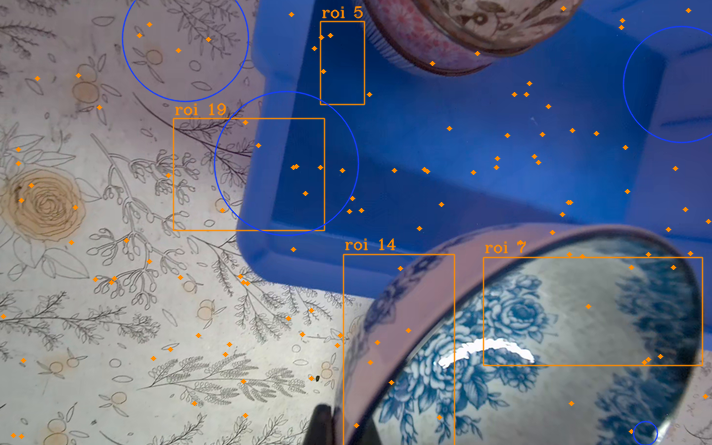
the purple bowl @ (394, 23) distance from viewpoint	16.1 centimetres.
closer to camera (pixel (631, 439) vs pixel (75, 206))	Pixel (631, 439).
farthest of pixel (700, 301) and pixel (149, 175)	Pixel (149, 175).
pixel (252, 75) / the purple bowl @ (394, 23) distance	10.1 centimetres.
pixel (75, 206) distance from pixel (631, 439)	28.4 centimetres.
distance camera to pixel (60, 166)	18.4 centimetres.
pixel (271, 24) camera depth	12.4 centimetres.
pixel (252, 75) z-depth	21.4 centimetres.
